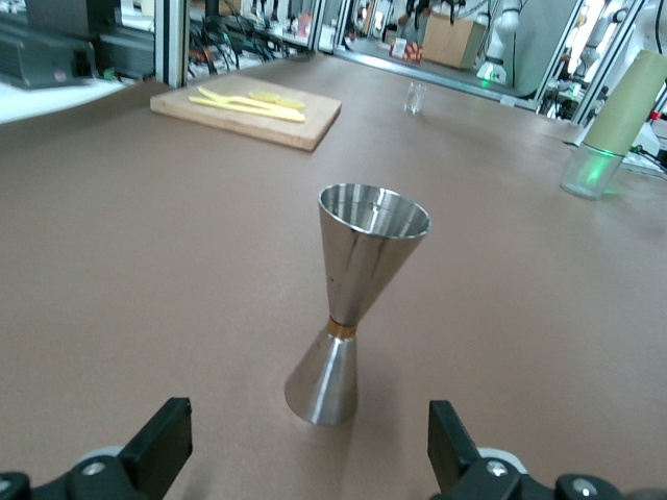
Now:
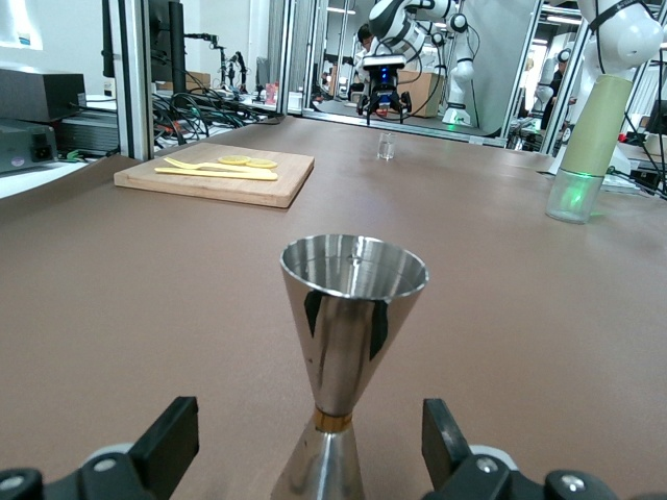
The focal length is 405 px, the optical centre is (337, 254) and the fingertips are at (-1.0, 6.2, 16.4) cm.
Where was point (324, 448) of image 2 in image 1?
[332, 349]
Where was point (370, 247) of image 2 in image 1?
[388, 198]
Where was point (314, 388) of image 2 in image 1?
[331, 303]
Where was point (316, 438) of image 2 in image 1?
[327, 341]
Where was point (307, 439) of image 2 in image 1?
[320, 342]
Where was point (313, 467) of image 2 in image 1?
[322, 363]
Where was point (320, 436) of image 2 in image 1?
[330, 340]
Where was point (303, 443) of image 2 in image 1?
[317, 345]
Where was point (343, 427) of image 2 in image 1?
[349, 336]
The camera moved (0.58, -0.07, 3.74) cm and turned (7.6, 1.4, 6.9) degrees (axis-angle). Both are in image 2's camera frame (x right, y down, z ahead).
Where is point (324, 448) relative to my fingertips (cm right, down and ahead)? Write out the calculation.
In image 1: (332, 349)
Lens distortion: small
With the camera's turn undone = (332, 349) rotated by (-7.6, -1.4, -6.9) degrees = (337, 408)
Disparity in y = 408 - 448 = -40 px
Pixels from centre = 408 - 254 = 154 px
Depth = (focal length * move down - pixels from centre * move ahead) / disparity = (405 * (-0.07) - 154 * 3.74) / (-40) = (-28.35 - 575.96) / (-40) = -604.31 / (-40) = 15.1 cm
Right of the camera = (x - centre x) * depth / focal length = (324 - 337) * 15.1 / 405 = -0.5 cm
Down from the camera = (y - centre y) * depth / focal length = (448 - 254) * 15.1 / 405 = 7.2 cm
From the fingertips = (right, down, depth) - fingertips = (-0.5, 7.2, 15.1) - (-1.0, 6.2, 16.4) = (0.5, 1.0, -1.3) cm
Between the fingers? yes
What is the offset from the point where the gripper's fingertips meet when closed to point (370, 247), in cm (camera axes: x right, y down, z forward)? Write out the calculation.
In image 1: (388, 198)
Lens distortion: small
With the camera's turn undone = (388, 198) rotated by (-7.6, -1.4, -6.9) degrees = (374, 247)
Disparity in x = 374 - 370 = 4 px, too small to triangulate
Estimated depth ≈ 14.6 cm
Right of the camera = (x - centre x) * depth / focal length = (370 - 337) * 14.6 / 405 = 1.2 cm
Down from the camera = (y - centre y) * depth / focal length = (247 - 254) * 14.6 / 405 = -0.3 cm
From the fingertips = (right, down, depth) - fingertips = (1.2, -0.3, 14.6) - (-1.0, 6.2, 16.4) = (2.2, -6.5, -1.8) cm
Between the fingers? no
